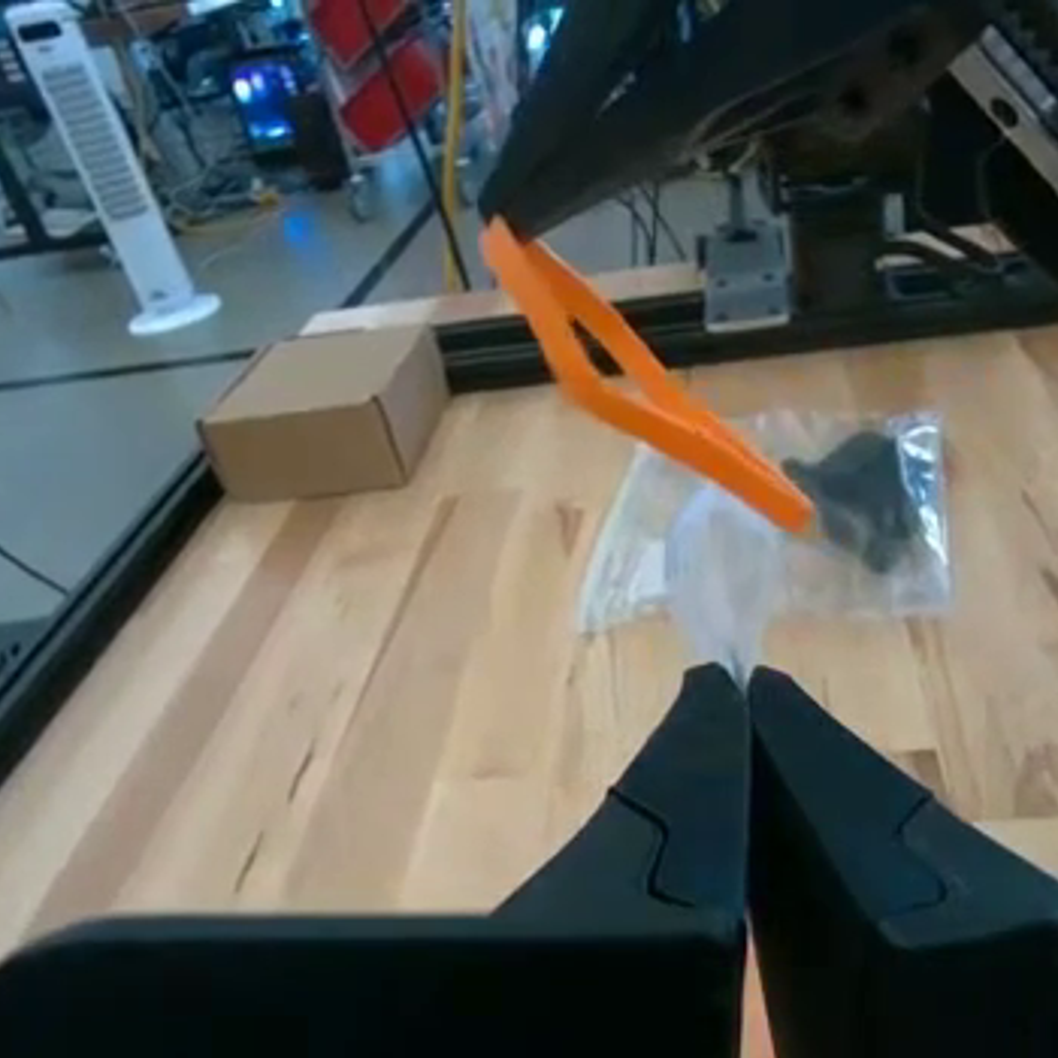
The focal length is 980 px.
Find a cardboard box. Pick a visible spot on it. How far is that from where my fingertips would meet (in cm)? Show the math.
Where the fingertips would meet: at (745, 724), depth ≈ 11.0 cm
Cardboard box: at (315, 427), depth ≈ 51.5 cm
Forward = object depth − fingertip depth = 51.5 − 11.0 = 40.5 cm
Right of the fingertips ≈ -18.9 cm
Down from the fingertips ≈ -8.5 cm
Straight-line distance = √(forward² + right² + down²) = √(40.5² + (-18.9)² + (-8.5)²) = 45.5 cm
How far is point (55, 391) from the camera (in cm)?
280.6
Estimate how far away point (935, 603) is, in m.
0.387
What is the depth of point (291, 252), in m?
3.566
